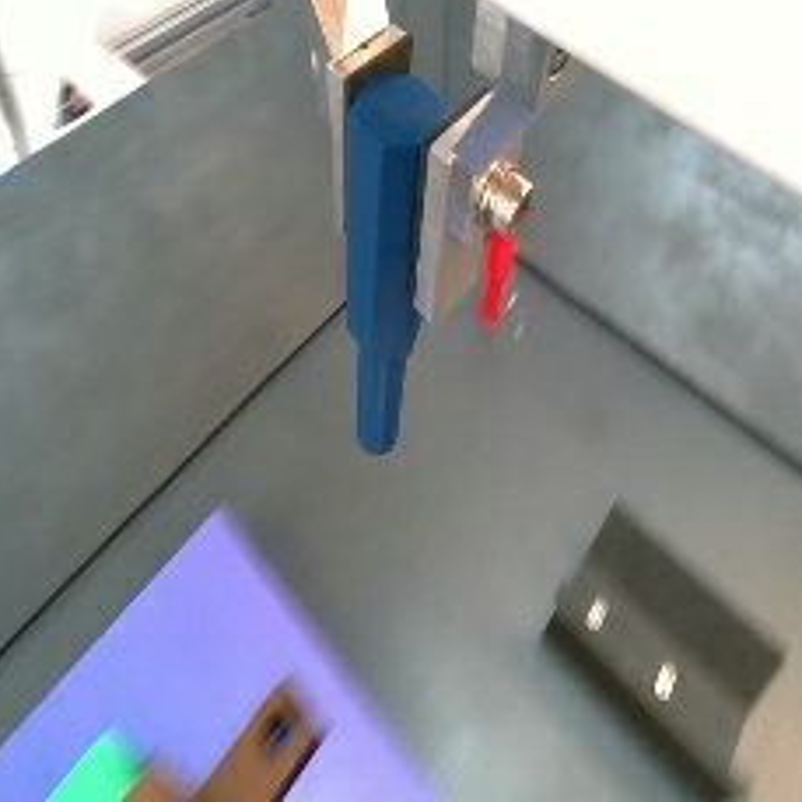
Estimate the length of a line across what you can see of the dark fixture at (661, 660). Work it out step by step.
Physical span ≈ 9.0 cm
Endpoints: (621, 706), (719, 596)
Span in pixels = √((719 − 621)² + (706 − 596)²) = 147 px
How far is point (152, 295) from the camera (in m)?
0.436
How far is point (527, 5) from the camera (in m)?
0.076
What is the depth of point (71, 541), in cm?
40.3
